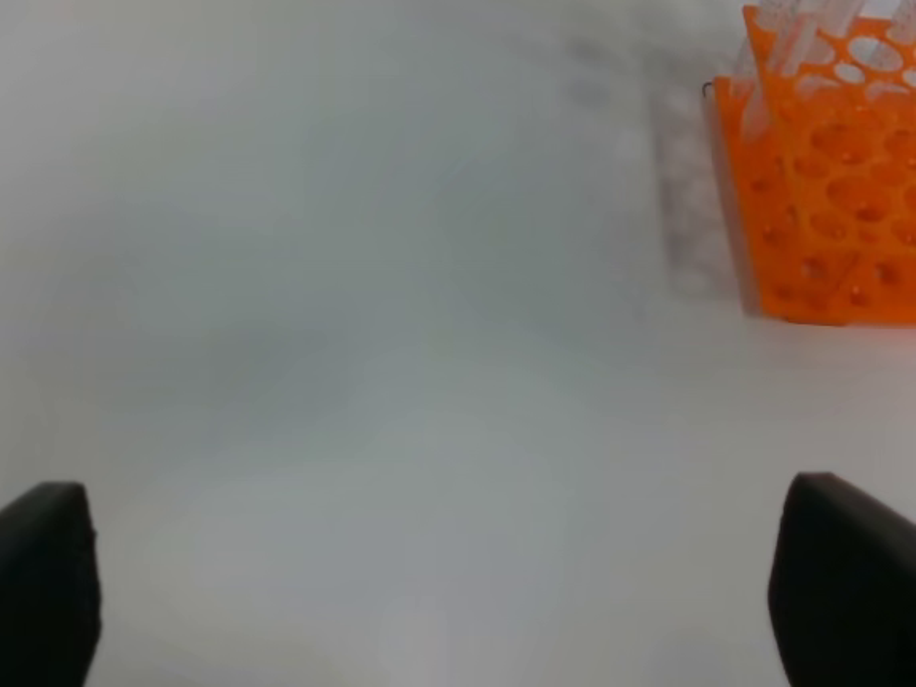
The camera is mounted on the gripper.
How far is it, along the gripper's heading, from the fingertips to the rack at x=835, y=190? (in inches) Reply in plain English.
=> Estimated 12.6 inches.
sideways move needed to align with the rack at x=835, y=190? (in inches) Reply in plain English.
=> It's 7.4 inches right.
